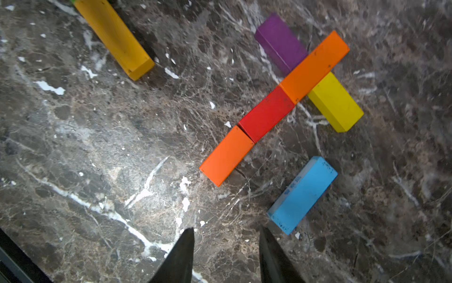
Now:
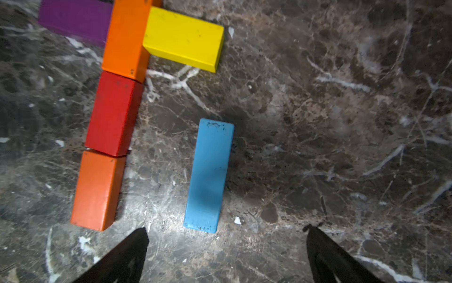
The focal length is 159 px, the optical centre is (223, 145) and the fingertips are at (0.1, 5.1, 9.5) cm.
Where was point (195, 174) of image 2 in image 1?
[297, 189]
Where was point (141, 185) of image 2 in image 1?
[248, 170]
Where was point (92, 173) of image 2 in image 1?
[232, 143]
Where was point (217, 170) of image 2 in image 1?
[313, 196]
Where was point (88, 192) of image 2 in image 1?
[222, 153]
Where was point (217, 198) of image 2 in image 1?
[302, 213]
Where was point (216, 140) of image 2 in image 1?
[322, 176]
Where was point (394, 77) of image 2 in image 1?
[435, 207]
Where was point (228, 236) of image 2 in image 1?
[285, 242]
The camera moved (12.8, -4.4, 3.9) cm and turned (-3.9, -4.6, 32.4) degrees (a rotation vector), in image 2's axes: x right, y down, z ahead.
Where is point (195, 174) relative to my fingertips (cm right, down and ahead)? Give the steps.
Match in image 1: (297, 189)
Lens distortion: small
Corrected for the turn = (297, 189) rotated by (3.9, 4.6, -32.4) degrees = (322, 128)
Parallax in x = 322 - 195 = 127 px
Pixels from centre = 322 - 223 = 99 px
Depth = (focal length * move right - pixels from centre * move ahead) / parallax = (159 * 12.8 - 99 * 3.9) / 127 = (2035.2 - 386.1) / 127 = 1649.1 / 127 = 13.0 cm
Right of the camera ~ -2.3 cm
Down from the camera ~ 2.2 cm
From the fingertips = (right, down, depth) - fingertips = (-2.3, 2.2, 13.0) - (0.1, 5.1, 9.5) = (-2.4, -2.9, 3.5) cm
Would closing now pinch that exact spot? no
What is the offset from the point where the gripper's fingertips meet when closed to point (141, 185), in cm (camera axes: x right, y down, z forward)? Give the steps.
Match in image 1: (248, 170)
Lens distortion: small
Corrected for the turn = (248, 170) rotated by (3.9, 4.6, -32.4) degrees = (267, 139)
Parallax in x = 267 - 141 = 126 px
Pixels from centre = 267 - 223 = 44 px
Depth = (focal length * move right - pixels from centre * move ahead) / parallax = (159 * 12.8 - 44 * 3.9) / 126 = (2035.2 - 171.6) / 126 = 1863.6 / 126 = 14.8 cm
Right of the camera ~ -7.7 cm
Down from the camera ~ 3.5 cm
From the fingertips = (right, down, depth) - fingertips = (-7.7, 3.5, 14.8) - (0.1, 5.1, 9.5) = (-7.8, -1.6, 5.3) cm
Would closing now pinch that exact spot? no
